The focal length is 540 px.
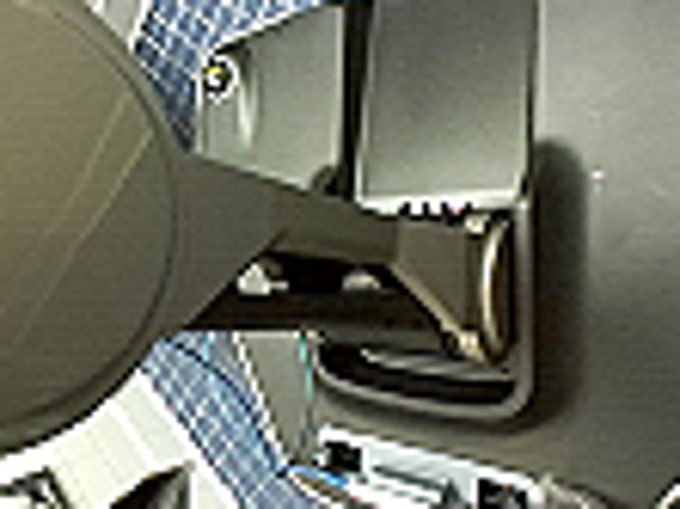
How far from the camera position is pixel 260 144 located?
0.66m

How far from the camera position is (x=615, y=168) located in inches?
17.76

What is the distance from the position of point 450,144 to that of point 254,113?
9.67 inches

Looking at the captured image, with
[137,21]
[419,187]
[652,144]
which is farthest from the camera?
[137,21]

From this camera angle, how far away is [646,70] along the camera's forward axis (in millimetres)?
443

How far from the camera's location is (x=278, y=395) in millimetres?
619

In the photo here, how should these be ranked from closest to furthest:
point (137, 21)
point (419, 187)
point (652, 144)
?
1. point (652, 144)
2. point (419, 187)
3. point (137, 21)

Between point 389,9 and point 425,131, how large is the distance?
0.15 meters

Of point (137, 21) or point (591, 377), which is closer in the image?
point (591, 377)

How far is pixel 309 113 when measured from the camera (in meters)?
0.61

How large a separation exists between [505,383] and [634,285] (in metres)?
0.13

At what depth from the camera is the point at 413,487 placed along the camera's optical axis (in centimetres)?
52.3

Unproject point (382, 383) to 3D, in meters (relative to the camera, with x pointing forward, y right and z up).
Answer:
(0.523, 0.040, -0.124)

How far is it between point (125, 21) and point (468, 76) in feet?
3.01

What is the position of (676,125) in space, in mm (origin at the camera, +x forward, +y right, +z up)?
(432, 246, 95)

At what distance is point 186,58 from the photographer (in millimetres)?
1098

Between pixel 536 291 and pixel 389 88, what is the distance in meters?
0.27

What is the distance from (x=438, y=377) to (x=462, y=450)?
71 mm

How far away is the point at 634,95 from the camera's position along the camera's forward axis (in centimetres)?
44.8

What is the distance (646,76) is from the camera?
1.458 feet

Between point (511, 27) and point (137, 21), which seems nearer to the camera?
point (511, 27)

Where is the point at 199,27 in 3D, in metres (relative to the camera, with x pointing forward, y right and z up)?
(1.074, -0.289, 0.466)
